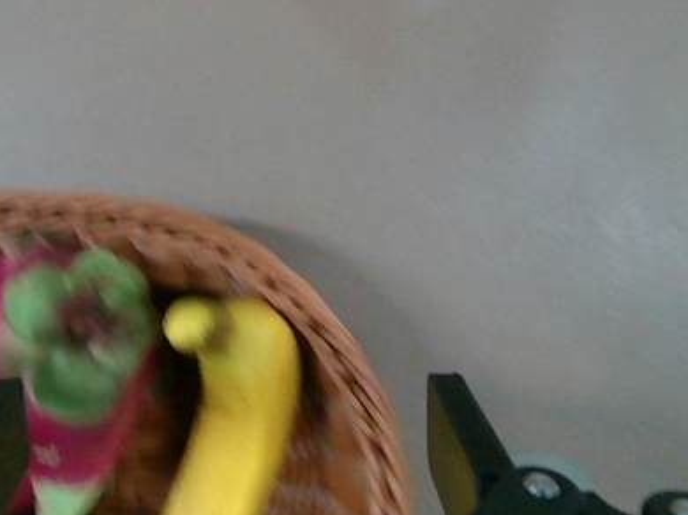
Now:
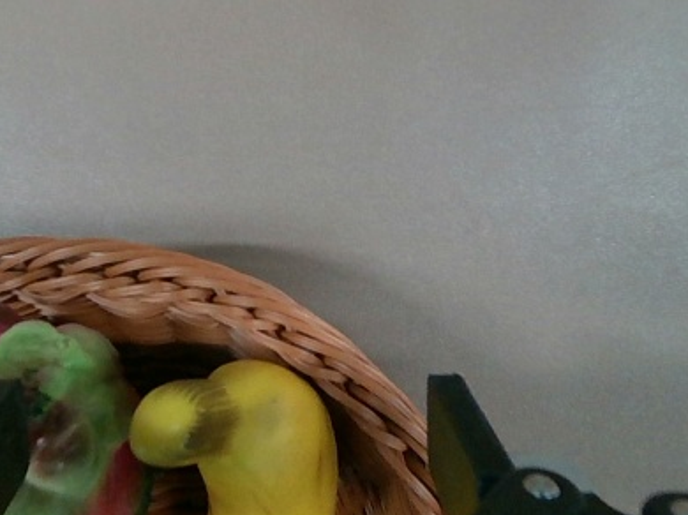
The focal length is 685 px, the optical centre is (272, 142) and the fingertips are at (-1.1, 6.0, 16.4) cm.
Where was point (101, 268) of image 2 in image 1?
[142, 219]
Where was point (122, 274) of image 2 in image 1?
[157, 224]
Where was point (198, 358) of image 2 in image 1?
[205, 293]
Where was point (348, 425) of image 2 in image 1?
[310, 354]
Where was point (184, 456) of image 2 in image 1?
[199, 346]
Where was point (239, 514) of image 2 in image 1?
[223, 402]
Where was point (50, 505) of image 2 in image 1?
[106, 373]
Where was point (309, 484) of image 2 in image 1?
[277, 388]
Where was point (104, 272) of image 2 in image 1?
[145, 222]
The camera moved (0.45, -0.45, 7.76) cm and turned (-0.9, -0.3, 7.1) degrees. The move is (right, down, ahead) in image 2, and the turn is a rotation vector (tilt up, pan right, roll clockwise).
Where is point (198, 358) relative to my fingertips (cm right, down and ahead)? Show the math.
Same point in image 1: (205, 293)
Lens distortion: small
Corrected for the turn = (205, 293) rotated by (0.9, 0.3, -7.1) degrees = (227, 289)
Parallax in y = 289 − 358 = -69 px
Pixels from centre = 289 − 142 = 147 px
Depth = (focal length × move down − pixels from centre × move ahead) ÷ parallax = (685 × (-0.45) − 147 × 7.76) ÷ (-69) = (-308.25 − 1140.72) ÷ (-69) = -1448.97 ÷ (-69) = 21.0 cm
Right of the camera = (x − centre x) × depth ÷ focal length = (198 − 272) × 21.0 ÷ 685 = -2.3 cm
Down from the camera = (y − centre y) × depth ÷ focal length = (358 − 142) × 21.0 ÷ 685 = 6.6 cm
Offset = (right, down, depth) − fingertips = (-2.3, 6.6, 21.0) − (-1.1, 6.0, 16.4) = (-1.2, 0.6, 4.6) cm
Between the fingers? no
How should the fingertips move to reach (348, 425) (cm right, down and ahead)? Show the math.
Same point in image 1: (310, 354)
Lens distortion: small
Corrected for the turn = (310, 354) rotated by (0.9, 0.3, -7.1) degrees = (339, 336)
Parallax in y = 336 − 425 = -89 px
Pixels from centre = 336 − 142 = 194 px
Depth = (focal length × move down − pixels from centre × move ahead) ÷ parallax = (685 × (-0.45) − 194 × 7.76) ÷ (-89) = (-308.25 − 1505.44) ÷ (-89) = -1813.69 ÷ (-89) = 20.4 cm
Right of the camera = (x − centre x) × depth ÷ focal length = (348 − 272) × 20.4 ÷ 685 = 2.3 cm
Down from the camera = (y − centre y) × depth ÷ focal length = (425 − 142) × 20.4 ÷ 685 = 8.4 cm
Offset = (right, down, depth) − fingertips = (2.3, 8.4, 20.4) − (-1.1, 6.0, 16.4) = (3.4, 2.4, 4.0) cm
Between the fingers? no
